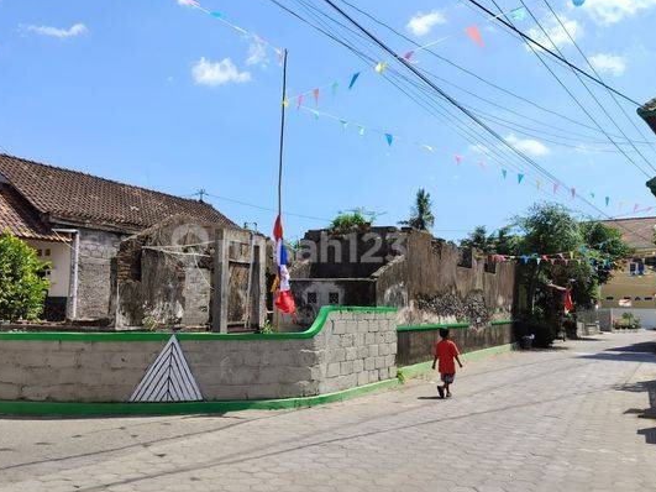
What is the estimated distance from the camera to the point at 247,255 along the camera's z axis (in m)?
14.8

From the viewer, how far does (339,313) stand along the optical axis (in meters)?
11.4

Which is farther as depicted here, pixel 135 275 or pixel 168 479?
pixel 135 275

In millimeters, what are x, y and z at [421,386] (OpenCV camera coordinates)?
(2108, 3169, 13939)

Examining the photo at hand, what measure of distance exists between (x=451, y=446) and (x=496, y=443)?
2.26 ft

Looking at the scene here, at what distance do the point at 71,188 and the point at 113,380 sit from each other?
1421cm

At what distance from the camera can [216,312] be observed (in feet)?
37.0

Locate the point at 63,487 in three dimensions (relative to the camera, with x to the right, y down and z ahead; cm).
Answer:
(-241, 221, 543)

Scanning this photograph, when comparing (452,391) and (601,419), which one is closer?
(601,419)

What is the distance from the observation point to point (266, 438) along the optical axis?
7.82 meters

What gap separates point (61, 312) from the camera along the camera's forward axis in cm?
1803

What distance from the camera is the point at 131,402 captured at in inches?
362

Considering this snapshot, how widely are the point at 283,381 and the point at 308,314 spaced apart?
6092 mm

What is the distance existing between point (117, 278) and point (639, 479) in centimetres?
1092

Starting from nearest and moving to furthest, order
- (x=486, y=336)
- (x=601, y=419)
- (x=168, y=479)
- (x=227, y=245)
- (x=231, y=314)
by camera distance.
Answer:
(x=168, y=479) → (x=601, y=419) → (x=227, y=245) → (x=231, y=314) → (x=486, y=336)

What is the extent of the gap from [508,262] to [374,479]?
22418 mm

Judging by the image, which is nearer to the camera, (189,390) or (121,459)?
(121,459)

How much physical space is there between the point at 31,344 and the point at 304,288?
819 cm

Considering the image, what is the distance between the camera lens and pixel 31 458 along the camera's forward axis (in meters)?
6.56

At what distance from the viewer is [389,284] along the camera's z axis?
15654 mm

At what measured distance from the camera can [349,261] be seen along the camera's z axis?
56.2 ft

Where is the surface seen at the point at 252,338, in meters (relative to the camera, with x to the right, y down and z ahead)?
(-1.22, 1.49, 9.81)

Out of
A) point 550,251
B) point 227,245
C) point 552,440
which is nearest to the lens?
point 552,440
